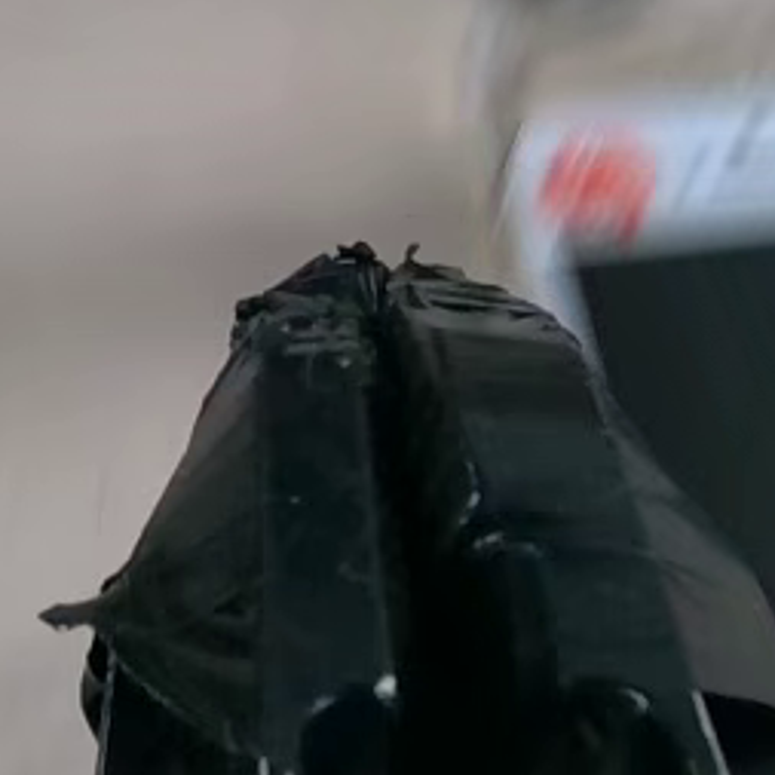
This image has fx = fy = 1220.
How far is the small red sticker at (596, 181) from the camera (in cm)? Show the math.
Physical size ~ 1.2 cm
Endpoints: (547, 172), (649, 192)
Size in pixels = sqrt((649 - 547)**2 + (192 - 172)**2) = 104 px
Distance = focal length * physical size / size in pixels = 1220 * 1.2 / 104 = 14.1 cm
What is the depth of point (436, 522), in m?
0.066
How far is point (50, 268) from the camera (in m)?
0.150
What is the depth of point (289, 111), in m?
0.156
